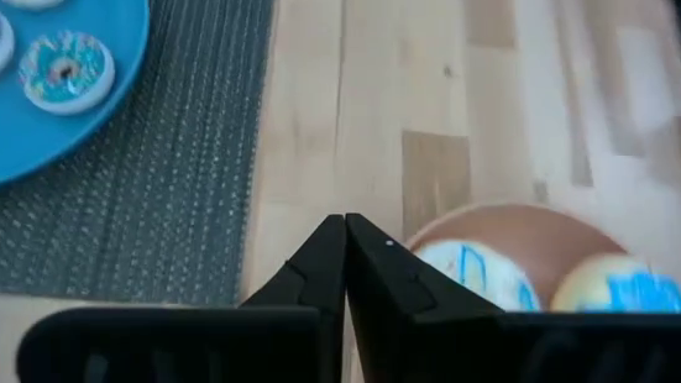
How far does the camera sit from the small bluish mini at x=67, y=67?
Approximately 8.8 in
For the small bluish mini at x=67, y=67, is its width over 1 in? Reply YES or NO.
YES
